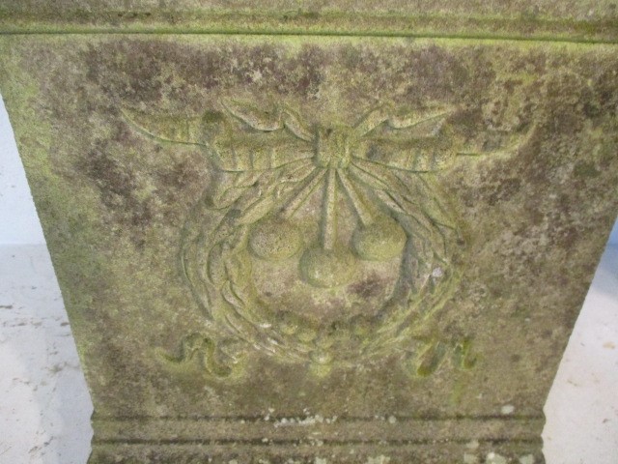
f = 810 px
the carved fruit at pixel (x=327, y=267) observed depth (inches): 21.4
